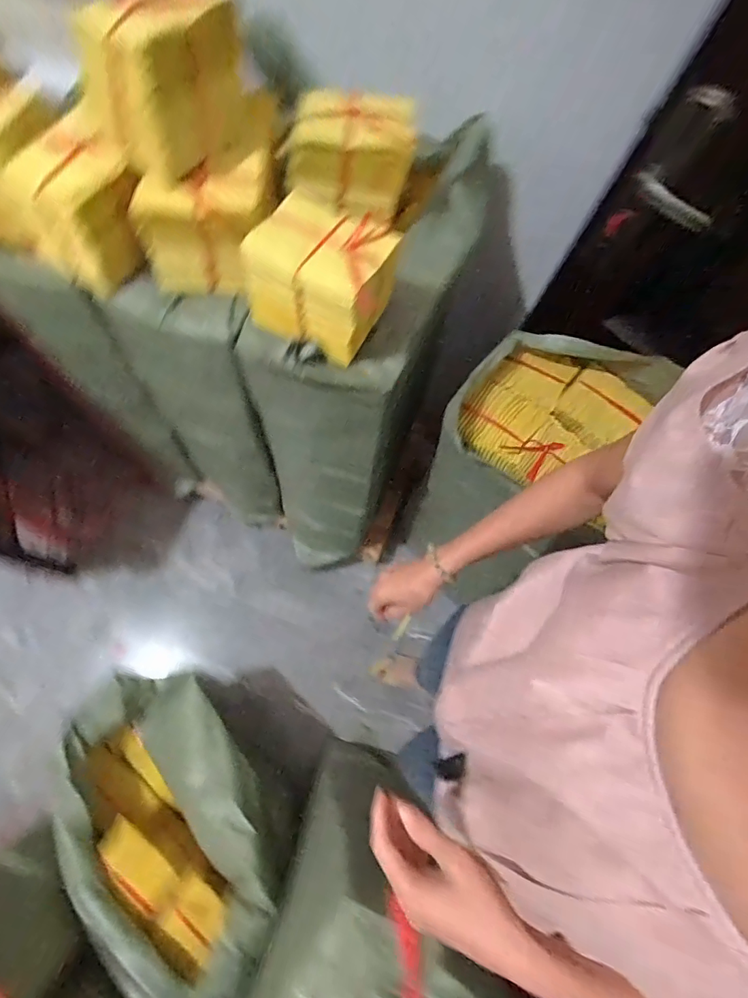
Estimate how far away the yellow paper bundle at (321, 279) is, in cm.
61.1
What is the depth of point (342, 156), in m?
0.630
